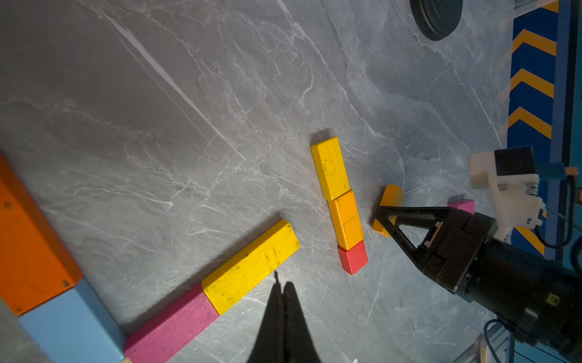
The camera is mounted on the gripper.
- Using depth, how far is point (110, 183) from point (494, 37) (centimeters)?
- Roughly 65.3 cm.
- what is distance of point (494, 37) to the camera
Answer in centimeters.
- Roughly 40.3 cm.
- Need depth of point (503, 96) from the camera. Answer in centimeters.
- Roughly 44.0 cm.
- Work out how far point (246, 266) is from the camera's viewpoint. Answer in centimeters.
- Roughly 18.2 cm.
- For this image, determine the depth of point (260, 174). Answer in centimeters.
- Roughly 19.8 cm.
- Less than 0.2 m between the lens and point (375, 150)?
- No.
